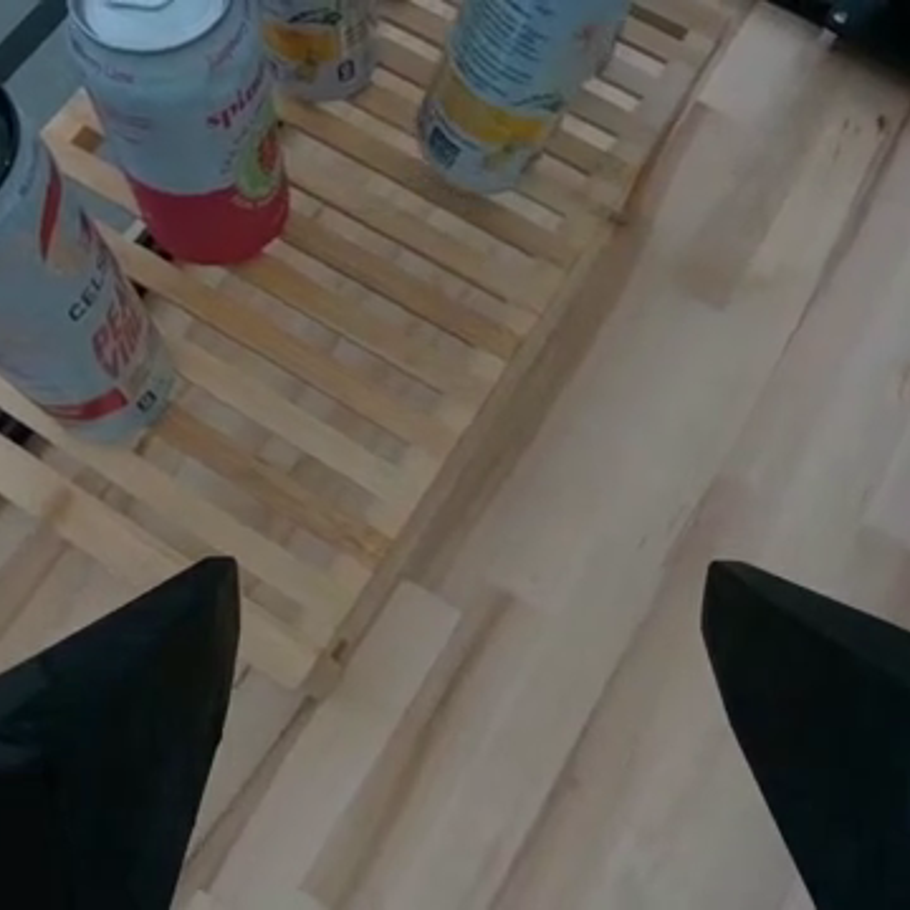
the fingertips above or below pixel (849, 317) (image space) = below
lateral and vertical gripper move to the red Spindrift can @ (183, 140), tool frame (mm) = left: 91, up: 64
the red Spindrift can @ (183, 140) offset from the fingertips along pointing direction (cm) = 21.3
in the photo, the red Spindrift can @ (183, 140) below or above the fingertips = above
